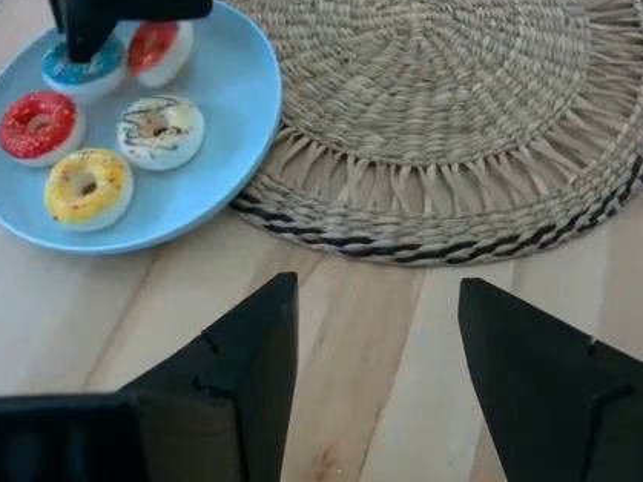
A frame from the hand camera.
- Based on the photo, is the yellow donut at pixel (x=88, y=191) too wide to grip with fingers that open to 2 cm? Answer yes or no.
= Yes
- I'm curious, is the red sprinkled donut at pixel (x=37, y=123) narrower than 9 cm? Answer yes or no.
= Yes
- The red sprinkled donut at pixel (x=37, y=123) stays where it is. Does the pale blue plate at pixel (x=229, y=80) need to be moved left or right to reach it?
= left
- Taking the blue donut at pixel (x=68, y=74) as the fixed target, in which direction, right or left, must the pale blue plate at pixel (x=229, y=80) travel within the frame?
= left
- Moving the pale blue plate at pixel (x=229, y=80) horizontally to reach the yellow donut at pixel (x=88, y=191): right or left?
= left
